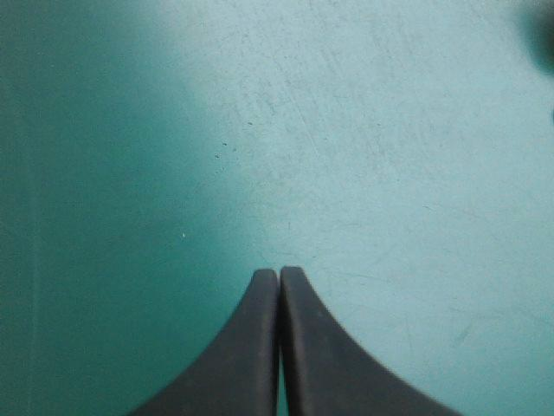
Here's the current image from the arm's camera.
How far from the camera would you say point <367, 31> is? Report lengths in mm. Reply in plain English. The estimated depth of point <367, 31> from the camera is 410 mm.
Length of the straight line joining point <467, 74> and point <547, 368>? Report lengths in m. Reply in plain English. Measured point to point, point <467, 74> and point <547, 368> are 0.246 m apart.
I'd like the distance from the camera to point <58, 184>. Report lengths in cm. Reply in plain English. Looking through the camera, point <58, 184> is about 38.4 cm away.
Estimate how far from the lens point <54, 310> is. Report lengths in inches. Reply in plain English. Along the camera's viewing axis, point <54, 310> is 13.7 in out.
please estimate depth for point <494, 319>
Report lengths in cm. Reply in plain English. The z-distance from the camera to point <494, 319> is 32.3 cm.
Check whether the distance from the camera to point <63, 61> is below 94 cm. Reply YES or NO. YES
